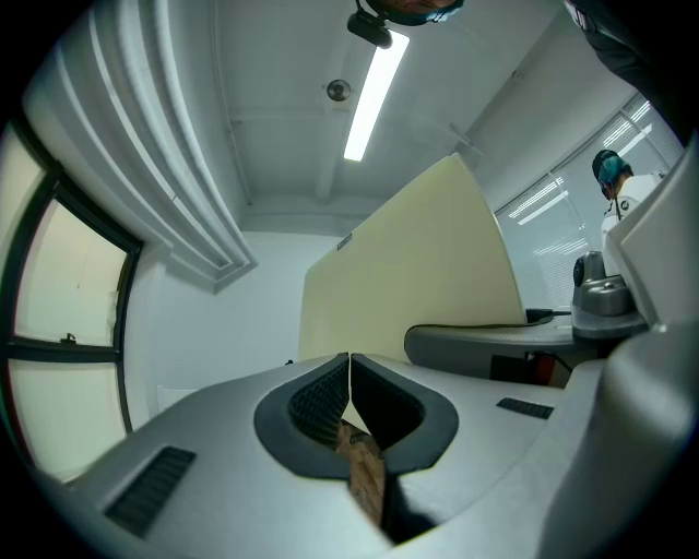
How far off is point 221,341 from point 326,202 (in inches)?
103.43

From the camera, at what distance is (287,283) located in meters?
2.049

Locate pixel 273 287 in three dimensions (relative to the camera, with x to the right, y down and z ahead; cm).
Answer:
(-98.3, 13.1, 198.3)

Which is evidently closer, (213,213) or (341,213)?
(213,213)

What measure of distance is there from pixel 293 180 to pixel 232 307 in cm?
214.0

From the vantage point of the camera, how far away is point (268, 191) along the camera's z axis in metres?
2.513

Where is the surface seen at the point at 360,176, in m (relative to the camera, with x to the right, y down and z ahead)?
(0.170, -1.706, 2.519)

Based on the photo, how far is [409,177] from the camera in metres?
2.562

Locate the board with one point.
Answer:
(427, 273)

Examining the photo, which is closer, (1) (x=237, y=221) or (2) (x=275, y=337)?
(2) (x=275, y=337)

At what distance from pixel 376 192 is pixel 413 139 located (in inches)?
45.18

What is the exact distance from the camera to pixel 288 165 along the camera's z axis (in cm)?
214.2

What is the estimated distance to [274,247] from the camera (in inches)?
85.17

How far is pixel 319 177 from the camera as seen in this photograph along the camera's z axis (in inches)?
89.19

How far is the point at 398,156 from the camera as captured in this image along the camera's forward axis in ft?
7.191

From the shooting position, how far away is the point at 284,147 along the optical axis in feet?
6.135

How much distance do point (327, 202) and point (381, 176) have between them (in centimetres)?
105.4

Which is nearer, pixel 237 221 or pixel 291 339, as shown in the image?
pixel 291 339
